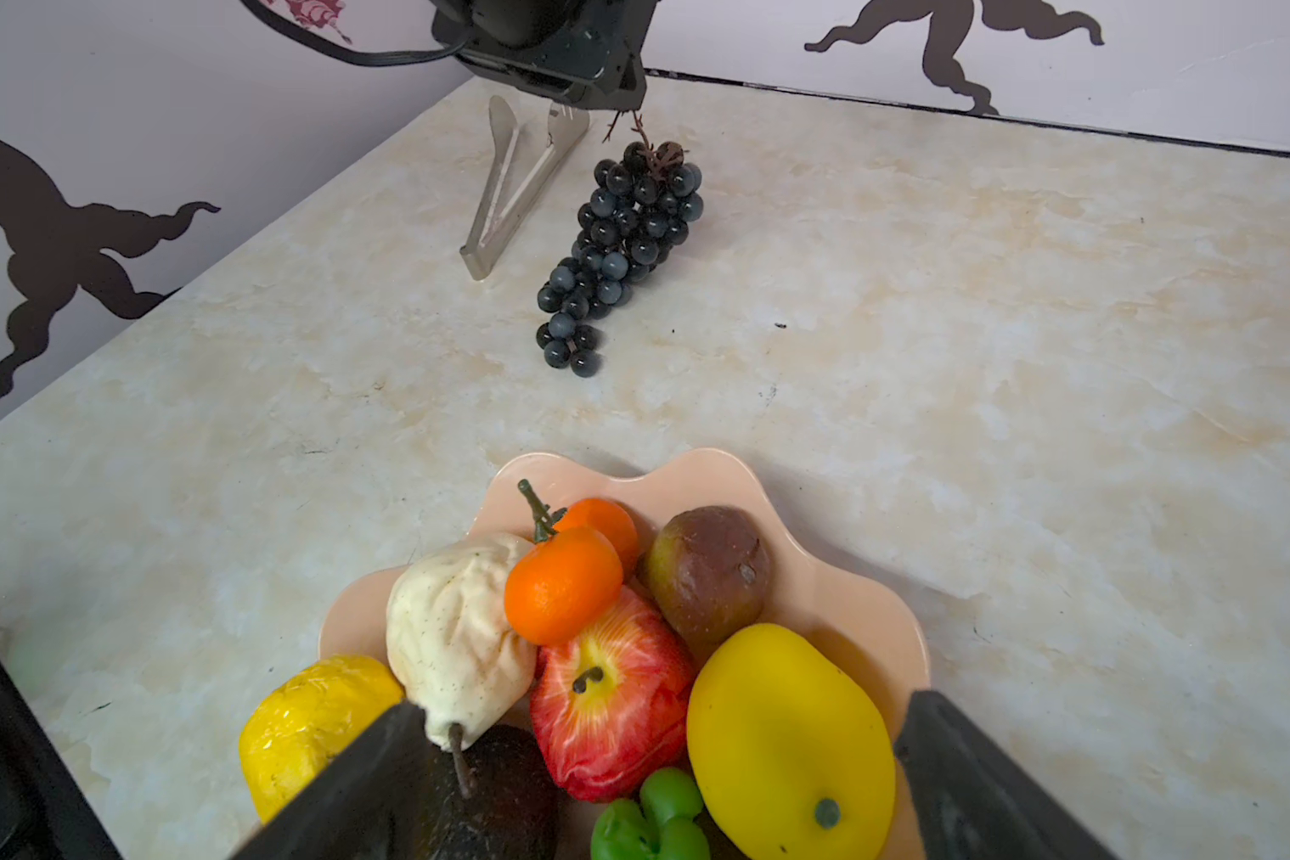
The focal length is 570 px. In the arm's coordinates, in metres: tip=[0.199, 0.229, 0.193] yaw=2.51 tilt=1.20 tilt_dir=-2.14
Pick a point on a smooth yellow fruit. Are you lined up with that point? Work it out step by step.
Smooth yellow fruit: at (789, 756)
Going straight down, the gripper lands at: (715, 818)
Error right in the image ~ 0.023 m
Error up in the image ~ 0.011 m
Image right, in the arm's axes = (cos(yaw), sin(yaw)) = (cos(2.51), sin(2.51)) = (-0.807, 0.590)
Image up, in the arm's axes = (-sin(yaw), cos(yaw)) = (-0.590, -0.807)
Move = error right * image right + error up * image up = 0.023 * (-0.807, 0.590) + 0.011 * (-0.590, -0.807) = (-0.025, 0.005) m
New position = tip + move = (0.199, 0.229) + (-0.025, 0.005) = (0.174, 0.234) m
Distance to move = sqrt((-0.025)**2 + 0.005**2) = 0.025 m
Lined up (within 0.02 m)? 0.025 >= 0.02, so no
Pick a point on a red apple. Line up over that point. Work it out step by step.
Red apple: at (612, 703)
Going straight down, the gripper lands at: (715, 818)
Error right in the image ~ -0.035 m
Error up in the image ~ 0.034 m
Image right, in the arm's axes = (cos(yaw), sin(yaw)) = (cos(2.51), sin(2.51)) = (-0.807, 0.590)
Image up, in the arm's axes = (-sin(yaw), cos(yaw)) = (-0.590, -0.807)
Move = error right * image right + error up * image up = -0.035 * (-0.807, 0.590) + 0.034 * (-0.590, -0.807) = (0.008, -0.048) m
New position = tip + move = (0.199, 0.229) + (0.008, -0.048) = (0.207, 0.181) m
Distance to move = sqrt(0.008**2 + (-0.048)**2) = 0.049 m
Lined up to begin with (within 0.02 m)? 0.049 >= 0.02, so no
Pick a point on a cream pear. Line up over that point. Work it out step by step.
Cream pear: at (449, 631)
Going straight down, the gripper lands at: (715, 818)
Error right in the image ~ -0.088 m
Error up in the image ~ 0.052 m
Image right, in the arm's axes = (cos(yaw), sin(yaw)) = (cos(2.51), sin(2.51)) = (-0.807, 0.590)
Image up, in the arm's axes = (-sin(yaw), cos(yaw)) = (-0.590, -0.807)
Move = error right * image right + error up * image up = -0.088 * (-0.807, 0.590) + 0.052 * (-0.590, -0.807) = (0.040, -0.094) m
New position = tip + move = (0.199, 0.229) + (0.040, -0.094) = (0.239, 0.135) m
Distance to move = sqrt(0.040**2 + (-0.094)**2) = 0.102 m
Lined up to begin with (within 0.02 m)? 0.102 >= 0.02, so no
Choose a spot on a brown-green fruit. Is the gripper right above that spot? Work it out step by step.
Brown-green fruit: at (710, 573)
Going straight down, the gripper lands at: (715, 818)
Error right in the image ~ 0.003 m
Error up in the image ~ 0.073 m
Image right, in the arm's axes = (cos(yaw), sin(yaw)) = (cos(2.51), sin(2.51)) = (-0.807, 0.590)
Image up, in the arm's axes = (-sin(yaw), cos(yaw)) = (-0.590, -0.807)
Move = error right * image right + error up * image up = 0.003 * (-0.807, 0.590) + 0.073 * (-0.590, -0.807) = (-0.045, -0.057) m
New position = tip + move = (0.199, 0.229) + (-0.045, -0.057) = (0.154, 0.172) m
Distance to move = sqrt((-0.045)**2 + (-0.057)**2) = 0.073 m
Lined up (within 0.02 m)? 0.073 >= 0.02, so no
